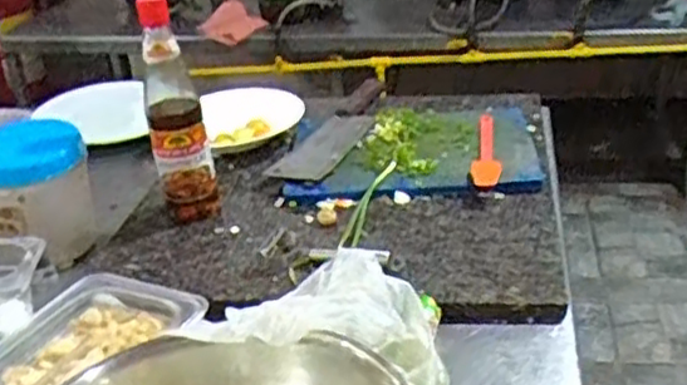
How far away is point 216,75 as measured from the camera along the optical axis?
9.042ft

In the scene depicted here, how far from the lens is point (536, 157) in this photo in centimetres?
114.1

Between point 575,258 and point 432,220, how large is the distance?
174.7 centimetres

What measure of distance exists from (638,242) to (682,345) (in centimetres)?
52.5

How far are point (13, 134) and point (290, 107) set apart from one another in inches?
16.51

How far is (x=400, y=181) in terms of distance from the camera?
1.105 m

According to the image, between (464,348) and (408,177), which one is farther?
(408,177)

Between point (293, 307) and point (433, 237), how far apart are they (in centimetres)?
36.2

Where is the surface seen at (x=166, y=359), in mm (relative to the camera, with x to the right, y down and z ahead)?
(-148, 140, 693)

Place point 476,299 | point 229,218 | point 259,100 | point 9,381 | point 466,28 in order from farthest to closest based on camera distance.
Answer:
point 466,28 → point 259,100 → point 229,218 → point 476,299 → point 9,381

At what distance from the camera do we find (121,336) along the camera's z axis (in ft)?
2.785

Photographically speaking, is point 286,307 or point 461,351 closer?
point 286,307

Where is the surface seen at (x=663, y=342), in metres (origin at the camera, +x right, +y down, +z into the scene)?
(0.916, 0.431, 2.332)

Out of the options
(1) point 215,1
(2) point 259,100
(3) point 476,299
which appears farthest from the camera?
(1) point 215,1

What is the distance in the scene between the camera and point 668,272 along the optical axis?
8.769ft

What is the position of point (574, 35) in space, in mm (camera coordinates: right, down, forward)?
(743, -505, 2642)

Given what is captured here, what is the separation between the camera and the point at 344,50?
263.1cm

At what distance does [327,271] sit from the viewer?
803 mm

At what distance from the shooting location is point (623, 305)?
8.150 ft

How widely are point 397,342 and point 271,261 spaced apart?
0.907ft

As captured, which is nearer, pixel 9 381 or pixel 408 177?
pixel 9 381

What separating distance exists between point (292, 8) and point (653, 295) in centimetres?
144.9

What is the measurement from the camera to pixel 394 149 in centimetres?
115.2
